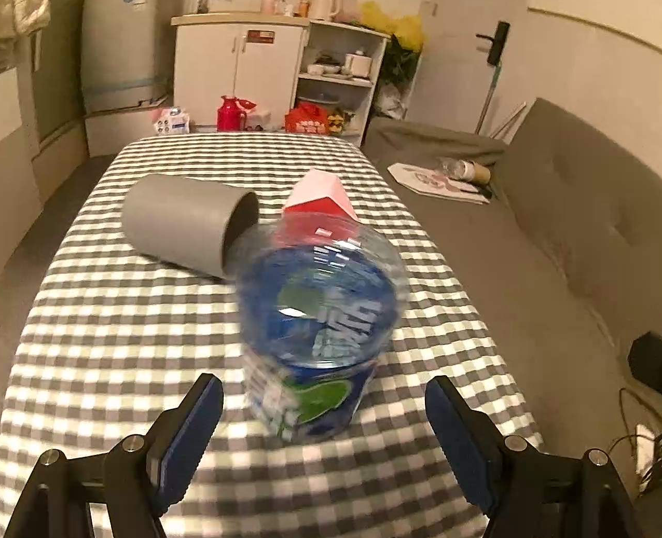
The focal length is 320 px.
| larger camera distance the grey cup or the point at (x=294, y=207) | the point at (x=294, y=207) |
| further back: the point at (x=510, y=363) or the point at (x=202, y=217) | the point at (x=510, y=363) |
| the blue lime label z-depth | 108 millimeters |
